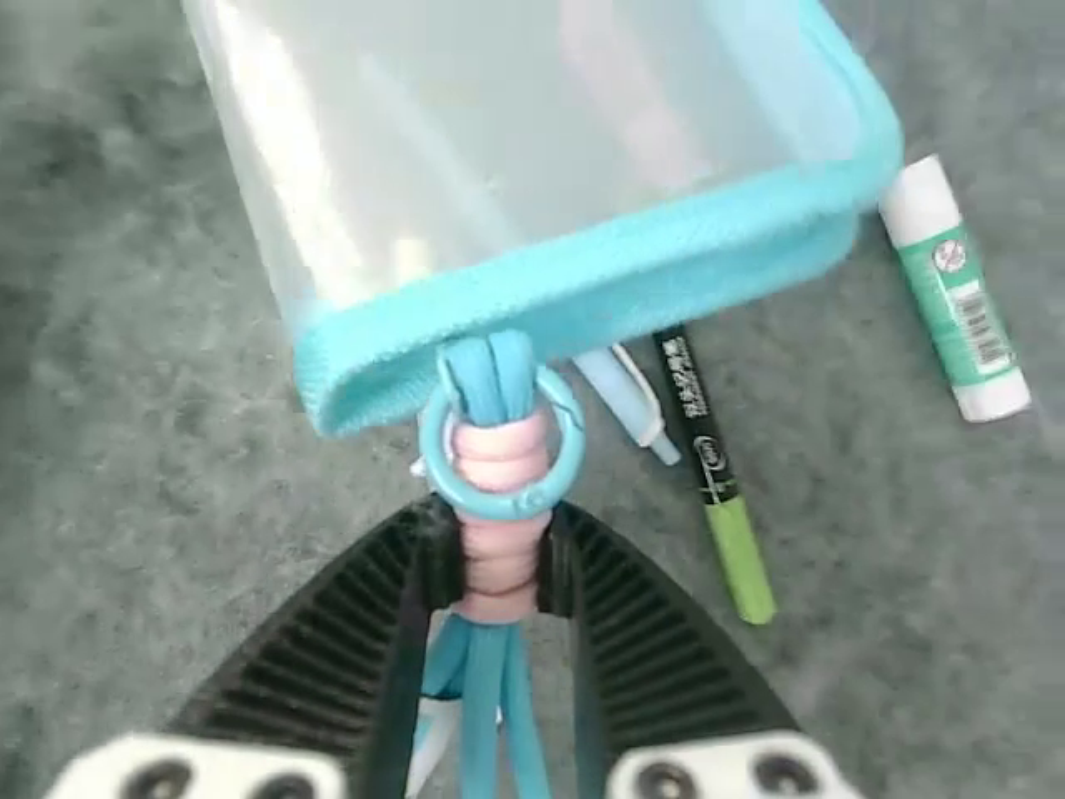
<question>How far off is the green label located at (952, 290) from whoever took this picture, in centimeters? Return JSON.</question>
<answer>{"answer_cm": 23.6}</answer>
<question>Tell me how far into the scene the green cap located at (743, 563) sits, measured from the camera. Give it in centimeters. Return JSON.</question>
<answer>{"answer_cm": 23.0}</answer>
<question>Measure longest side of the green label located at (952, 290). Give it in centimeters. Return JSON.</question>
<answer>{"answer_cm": 4.7}</answer>
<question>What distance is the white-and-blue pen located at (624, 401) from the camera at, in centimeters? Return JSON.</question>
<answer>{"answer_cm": 22.3}</answer>
